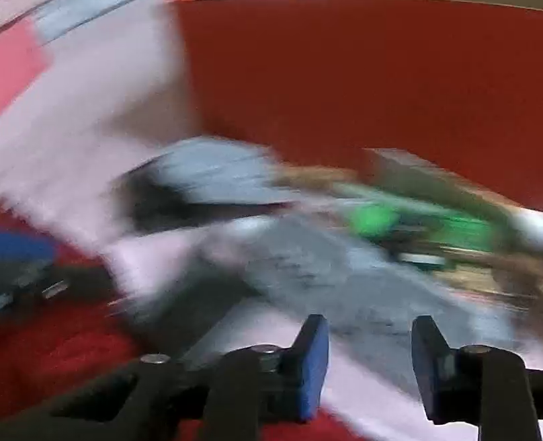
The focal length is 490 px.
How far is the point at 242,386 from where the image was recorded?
84 mm

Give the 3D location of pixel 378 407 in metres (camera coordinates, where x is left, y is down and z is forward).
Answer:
(-0.043, 0.080, 0.201)

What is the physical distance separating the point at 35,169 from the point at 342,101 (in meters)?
0.319

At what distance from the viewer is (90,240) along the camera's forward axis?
1.102 ft

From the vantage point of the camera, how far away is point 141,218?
33.1 cm

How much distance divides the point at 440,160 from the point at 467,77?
0.172 feet

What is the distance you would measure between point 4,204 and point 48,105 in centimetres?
22.0

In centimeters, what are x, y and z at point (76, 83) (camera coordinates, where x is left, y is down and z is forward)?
(26.3, -17.5, 61.3)

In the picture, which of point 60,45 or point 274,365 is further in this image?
point 60,45

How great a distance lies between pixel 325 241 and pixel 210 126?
150 millimetres

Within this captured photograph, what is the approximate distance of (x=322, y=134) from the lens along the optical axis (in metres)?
0.298

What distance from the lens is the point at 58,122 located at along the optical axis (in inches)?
20.70

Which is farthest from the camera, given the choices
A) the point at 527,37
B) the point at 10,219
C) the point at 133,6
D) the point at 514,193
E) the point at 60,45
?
the point at 133,6

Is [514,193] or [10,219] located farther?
[10,219]

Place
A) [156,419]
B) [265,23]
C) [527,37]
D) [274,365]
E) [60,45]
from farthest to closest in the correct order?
[60,45] → [265,23] → [527,37] → [274,365] → [156,419]

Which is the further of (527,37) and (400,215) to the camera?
(400,215)

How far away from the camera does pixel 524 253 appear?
0.235 metres

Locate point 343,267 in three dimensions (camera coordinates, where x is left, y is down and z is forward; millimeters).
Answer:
(-34, 23, 237)

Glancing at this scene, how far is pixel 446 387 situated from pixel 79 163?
1.333 ft

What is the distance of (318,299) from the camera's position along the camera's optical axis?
23.8cm

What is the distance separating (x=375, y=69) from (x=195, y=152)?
0.133 metres

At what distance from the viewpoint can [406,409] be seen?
0.643 ft

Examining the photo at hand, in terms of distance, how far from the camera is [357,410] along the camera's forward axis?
20.3 cm
